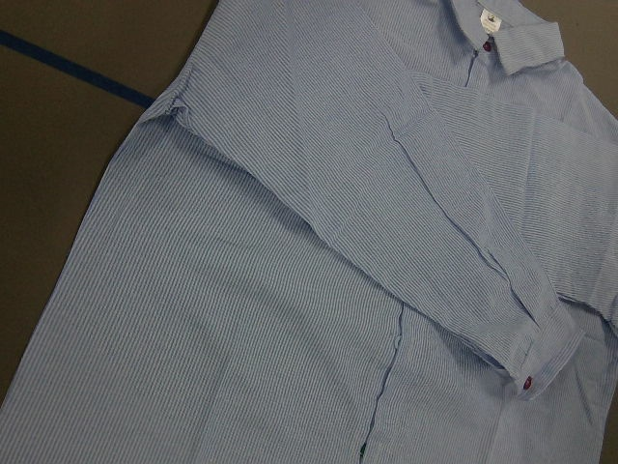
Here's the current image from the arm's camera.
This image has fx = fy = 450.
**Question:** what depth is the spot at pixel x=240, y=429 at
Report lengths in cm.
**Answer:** 33.6 centimetres

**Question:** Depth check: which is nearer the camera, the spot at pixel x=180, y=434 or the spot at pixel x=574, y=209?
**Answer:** The spot at pixel x=180, y=434

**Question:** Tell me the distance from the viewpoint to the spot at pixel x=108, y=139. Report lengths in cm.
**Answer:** 32.6 centimetres

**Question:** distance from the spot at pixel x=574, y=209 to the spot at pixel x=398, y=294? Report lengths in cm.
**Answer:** 24.9 centimetres

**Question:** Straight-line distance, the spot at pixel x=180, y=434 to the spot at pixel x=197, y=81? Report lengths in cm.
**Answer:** 26.5 centimetres

